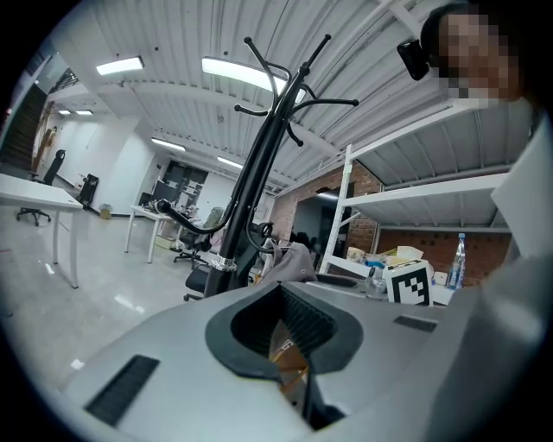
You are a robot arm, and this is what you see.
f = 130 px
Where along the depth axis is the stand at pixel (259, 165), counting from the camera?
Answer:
around 0.26 m
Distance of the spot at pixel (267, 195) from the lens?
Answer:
around 4.66 m
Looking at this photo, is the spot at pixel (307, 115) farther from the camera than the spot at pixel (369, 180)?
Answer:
yes
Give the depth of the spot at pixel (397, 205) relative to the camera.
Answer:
around 0.60 m
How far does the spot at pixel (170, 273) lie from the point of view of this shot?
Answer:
around 1.52 m
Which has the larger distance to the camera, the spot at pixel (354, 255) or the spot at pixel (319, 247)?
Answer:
the spot at pixel (319, 247)
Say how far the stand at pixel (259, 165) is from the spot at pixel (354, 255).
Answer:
around 0.84 m
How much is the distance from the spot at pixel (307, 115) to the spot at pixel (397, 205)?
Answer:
around 1.84 m
